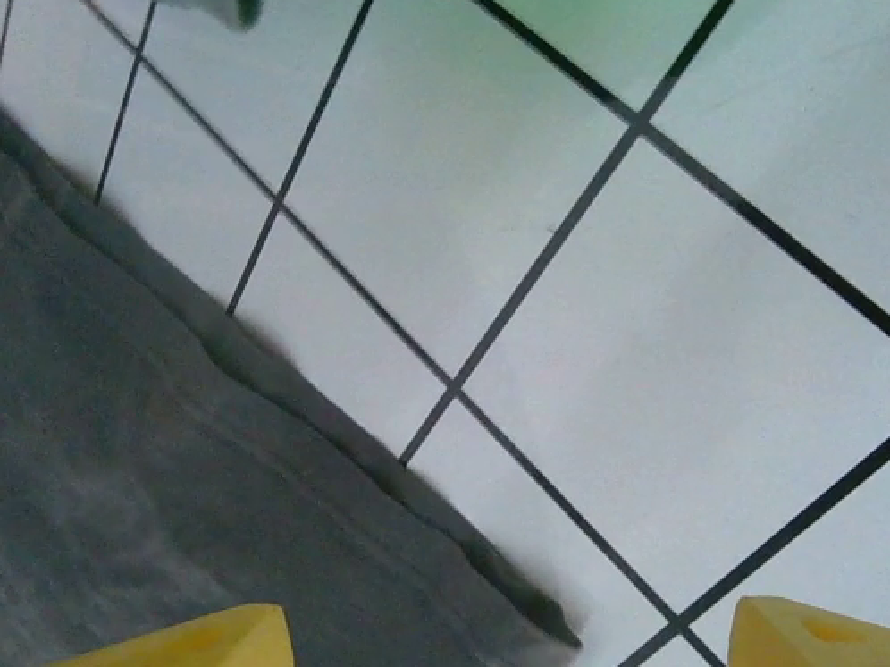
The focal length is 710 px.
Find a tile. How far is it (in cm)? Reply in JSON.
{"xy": [726, 388], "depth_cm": 18.5}
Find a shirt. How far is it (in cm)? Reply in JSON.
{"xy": [100, 476], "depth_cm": 32.7}
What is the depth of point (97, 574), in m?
0.34
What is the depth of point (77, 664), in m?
0.07
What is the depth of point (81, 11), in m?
0.30
